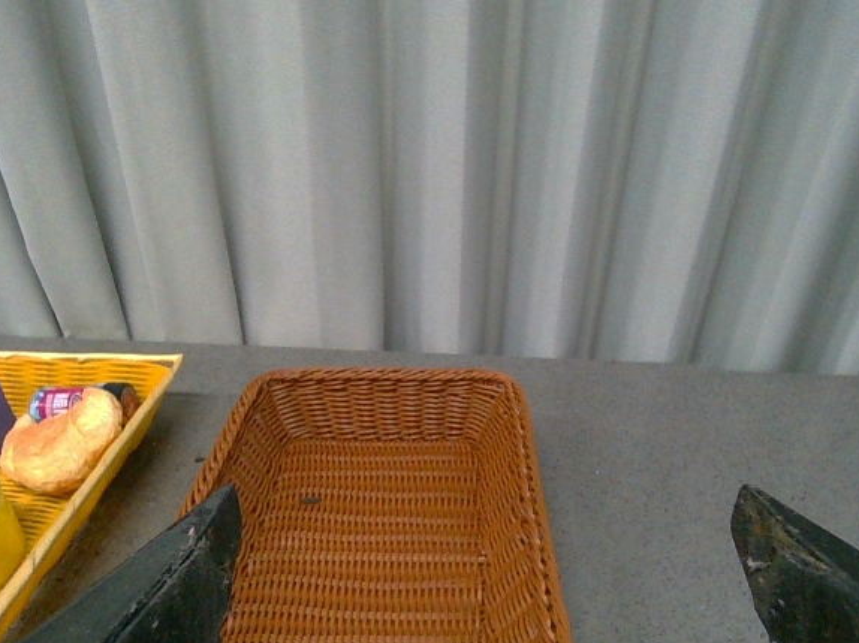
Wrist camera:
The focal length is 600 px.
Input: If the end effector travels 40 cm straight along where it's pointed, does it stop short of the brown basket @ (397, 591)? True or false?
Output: false
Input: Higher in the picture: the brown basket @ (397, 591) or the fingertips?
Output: the fingertips
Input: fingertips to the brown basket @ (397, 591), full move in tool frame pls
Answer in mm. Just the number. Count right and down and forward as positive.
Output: [-28, 259, 192]
